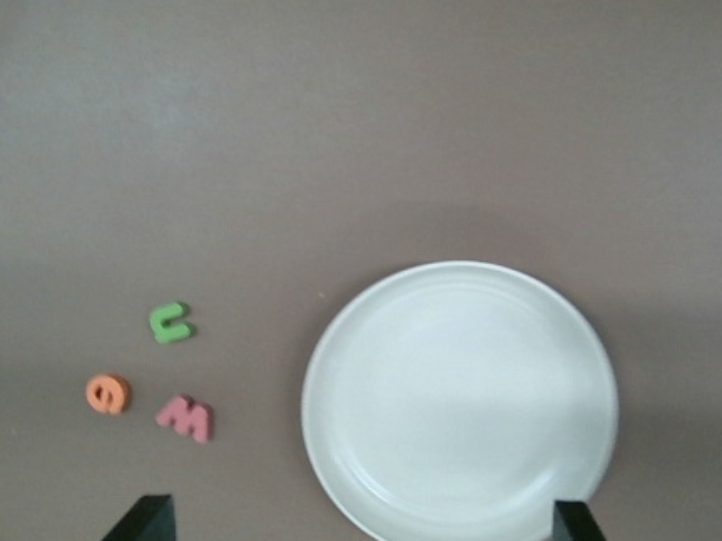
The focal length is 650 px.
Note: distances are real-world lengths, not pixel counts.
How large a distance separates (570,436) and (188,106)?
33.0cm

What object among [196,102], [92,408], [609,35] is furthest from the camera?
[92,408]

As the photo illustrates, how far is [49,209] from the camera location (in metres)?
0.447

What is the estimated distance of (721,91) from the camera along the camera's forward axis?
1.282 ft

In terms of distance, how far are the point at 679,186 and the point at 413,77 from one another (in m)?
0.184

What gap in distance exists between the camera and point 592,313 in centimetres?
41.5

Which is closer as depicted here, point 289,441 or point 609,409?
point 609,409

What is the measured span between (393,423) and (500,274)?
12.3 centimetres

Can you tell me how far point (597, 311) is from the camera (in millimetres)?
414

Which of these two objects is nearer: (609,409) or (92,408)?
(609,409)

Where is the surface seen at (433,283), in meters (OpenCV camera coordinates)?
(0.047, 0.008, 0.410)

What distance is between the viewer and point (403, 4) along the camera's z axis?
407 mm

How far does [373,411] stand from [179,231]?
17.6 centimetres

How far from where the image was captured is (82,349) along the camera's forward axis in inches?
17.93

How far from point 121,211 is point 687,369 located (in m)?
0.391

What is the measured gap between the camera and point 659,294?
0.408 meters

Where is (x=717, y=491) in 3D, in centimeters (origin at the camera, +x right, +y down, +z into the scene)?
(24.2, 15.1, 41.8)

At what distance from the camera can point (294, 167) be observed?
16.76 inches

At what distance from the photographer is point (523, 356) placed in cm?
41.5

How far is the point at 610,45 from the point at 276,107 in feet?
0.707

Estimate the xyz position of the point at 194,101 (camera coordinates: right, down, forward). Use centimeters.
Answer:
(-10.7, -11.0, 42.8)

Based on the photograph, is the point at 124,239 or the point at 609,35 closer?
the point at 609,35

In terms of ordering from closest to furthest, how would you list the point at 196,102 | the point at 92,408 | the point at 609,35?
the point at 609,35 < the point at 196,102 < the point at 92,408
